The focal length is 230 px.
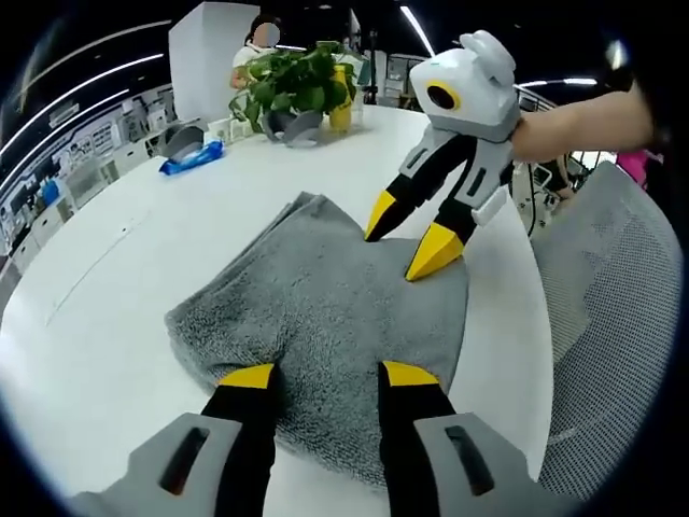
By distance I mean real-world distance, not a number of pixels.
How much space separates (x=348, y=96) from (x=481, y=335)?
24.60 inches

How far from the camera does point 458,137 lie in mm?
150

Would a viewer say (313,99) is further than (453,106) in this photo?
Yes

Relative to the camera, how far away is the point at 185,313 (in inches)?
4.57

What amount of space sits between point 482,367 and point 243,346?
164mm

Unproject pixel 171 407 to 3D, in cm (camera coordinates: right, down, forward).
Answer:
(-11.5, 10.2, 10.3)

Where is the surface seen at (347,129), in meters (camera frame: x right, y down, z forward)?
(0.033, -0.388, 0.589)

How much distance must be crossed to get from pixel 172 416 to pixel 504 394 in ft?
0.773

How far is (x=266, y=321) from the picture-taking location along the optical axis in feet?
0.423

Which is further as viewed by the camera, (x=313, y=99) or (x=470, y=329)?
(x=313, y=99)

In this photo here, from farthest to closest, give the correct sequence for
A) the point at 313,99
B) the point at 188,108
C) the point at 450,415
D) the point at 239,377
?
1. the point at 188,108
2. the point at 313,99
3. the point at 239,377
4. the point at 450,415

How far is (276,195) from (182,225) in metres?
0.140

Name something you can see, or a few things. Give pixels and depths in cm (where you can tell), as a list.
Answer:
- white round table [118,270]
- potted plant [291,80]: 42.5 cm
- blue packet [192,161]: 42.3 cm
- grey towel [324,312]: 13.7 cm
- yellow bottle [342,113]: 53.4 cm

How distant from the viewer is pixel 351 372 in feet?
0.366

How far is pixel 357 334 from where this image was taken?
0.422 ft

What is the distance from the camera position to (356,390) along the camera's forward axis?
104mm

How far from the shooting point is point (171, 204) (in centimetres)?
30.6

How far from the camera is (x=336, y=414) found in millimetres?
95
